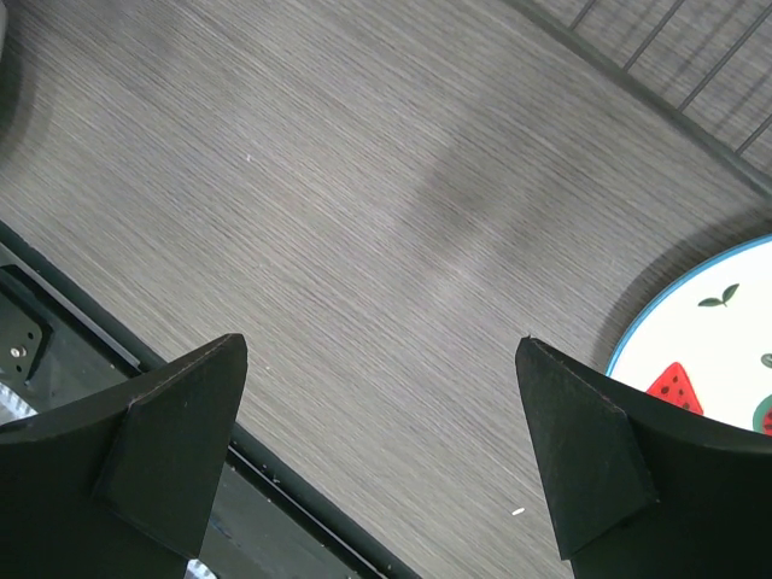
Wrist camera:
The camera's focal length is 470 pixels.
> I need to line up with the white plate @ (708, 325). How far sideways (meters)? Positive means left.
-0.162
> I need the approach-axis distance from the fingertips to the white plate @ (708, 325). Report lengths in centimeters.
5.4
